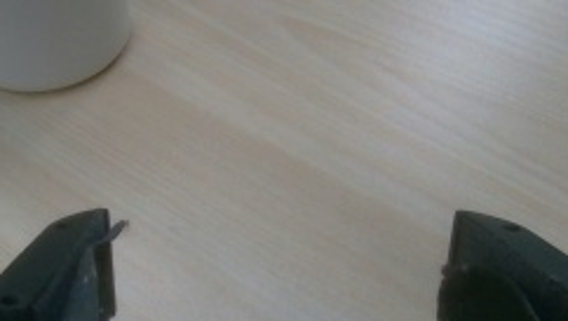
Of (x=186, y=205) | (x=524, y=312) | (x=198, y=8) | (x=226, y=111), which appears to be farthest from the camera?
(x=198, y=8)

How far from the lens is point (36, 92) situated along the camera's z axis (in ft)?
0.631

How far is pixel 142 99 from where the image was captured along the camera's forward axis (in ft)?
0.639

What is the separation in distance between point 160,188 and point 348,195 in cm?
6.3

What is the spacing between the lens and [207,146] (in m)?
0.183

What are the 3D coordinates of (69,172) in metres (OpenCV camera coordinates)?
(-0.074, 0.004, 0.170)

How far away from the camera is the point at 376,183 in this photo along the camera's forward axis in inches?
7.01

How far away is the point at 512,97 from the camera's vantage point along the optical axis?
210mm

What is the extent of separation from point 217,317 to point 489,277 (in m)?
0.083

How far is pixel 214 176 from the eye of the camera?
0.174 meters

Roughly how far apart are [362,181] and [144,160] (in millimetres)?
76

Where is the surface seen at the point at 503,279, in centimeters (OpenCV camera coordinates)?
(3.3, 1.8, 8.0)

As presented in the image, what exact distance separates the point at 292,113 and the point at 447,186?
0.061 m

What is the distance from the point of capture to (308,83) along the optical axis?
20.7 cm

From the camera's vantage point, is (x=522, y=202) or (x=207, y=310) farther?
(x=522, y=202)

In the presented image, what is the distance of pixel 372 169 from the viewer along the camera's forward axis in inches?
7.16

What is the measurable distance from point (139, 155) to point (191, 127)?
22 mm

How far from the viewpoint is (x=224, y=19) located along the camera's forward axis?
229mm

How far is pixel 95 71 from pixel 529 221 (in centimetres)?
16.4

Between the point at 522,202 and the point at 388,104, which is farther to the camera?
the point at 388,104

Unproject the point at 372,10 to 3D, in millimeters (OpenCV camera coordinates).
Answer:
(38, -66, 239)

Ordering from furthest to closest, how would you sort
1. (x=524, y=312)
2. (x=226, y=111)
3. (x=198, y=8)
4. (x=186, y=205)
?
1. (x=198, y=8)
2. (x=226, y=111)
3. (x=186, y=205)
4. (x=524, y=312)

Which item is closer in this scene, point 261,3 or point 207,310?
point 207,310
